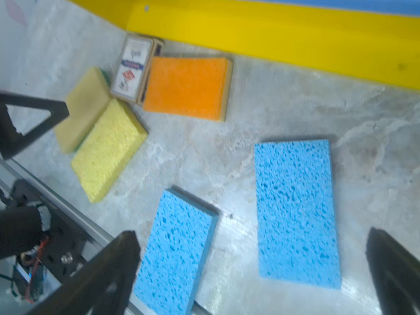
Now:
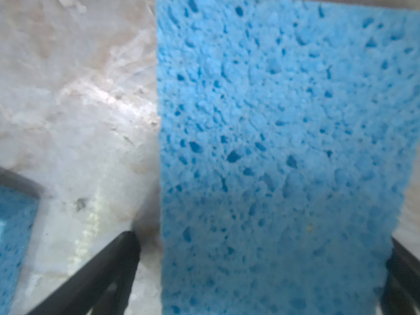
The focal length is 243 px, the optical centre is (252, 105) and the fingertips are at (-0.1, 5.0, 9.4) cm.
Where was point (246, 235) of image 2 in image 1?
[282, 216]
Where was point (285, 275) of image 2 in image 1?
[298, 234]
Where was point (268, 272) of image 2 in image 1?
[292, 233]
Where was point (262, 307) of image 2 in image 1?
[293, 250]
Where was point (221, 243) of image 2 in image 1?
[275, 220]
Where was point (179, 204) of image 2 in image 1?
[262, 206]
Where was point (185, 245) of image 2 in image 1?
[264, 222]
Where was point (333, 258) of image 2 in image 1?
[313, 225]
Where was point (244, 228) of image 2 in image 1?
[281, 214]
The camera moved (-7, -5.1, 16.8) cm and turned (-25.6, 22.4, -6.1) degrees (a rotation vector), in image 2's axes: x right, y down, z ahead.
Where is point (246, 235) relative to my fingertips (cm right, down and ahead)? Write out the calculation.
Match in image 1: (282, 216)
Lens distortion: small
With the camera's turn undone = (282, 216) rotated by (25.6, -22.4, 6.1) degrees = (180, 98)
Disparity in y = 98 - 235 = -137 px
Pixels from centre = 98 - 105 = -7 px
Depth = (focal length * move down - pixels from centre * move ahead) / disparity = (243 * (-5.1) - (-7) * 16.8) / (-137) = (-1239.3 - (-117.6)) / (-137) = -1121.7 / (-137) = 8.2 cm
Right of the camera ≈ -0.2 cm
Down from the camera ≈ 4.1 cm
Offset = (right, down, depth) - fingertips = (-0.2, 4.1, 8.2) - (-0.1, 5.0, 9.4) = (-0.1, -0.9, -1.2) cm
If I closed now, would that point be between the fingertips? maybe
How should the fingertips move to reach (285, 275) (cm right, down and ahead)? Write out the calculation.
Match in image 1: (298, 234)
Lens distortion: small
With the camera's turn undone = (298, 234) rotated by (25.6, -22.4, 6.1) degrees = (194, 114)
Disparity in y = 114 - 275 = -161 px
Pixels from centre = 114 - 105 = 9 px
Depth = (focal length * move down - pixels from centre * move ahead) / disparity = (243 * (-5.1) - 9 * 16.8) / (-161) = (-1239.3 - 151.2) / (-161) = -1390.5 / (-161) = 8.6 cm
Right of the camera ≈ 1.2 cm
Down from the camera ≈ 5.7 cm
Offset = (right, down, depth) - fingertips = (1.2, 5.7, 8.6) - (-0.1, 5.0, 9.4) = (1.3, 0.7, -0.8) cm
If I closed now, would that point be between the fingertips? yes
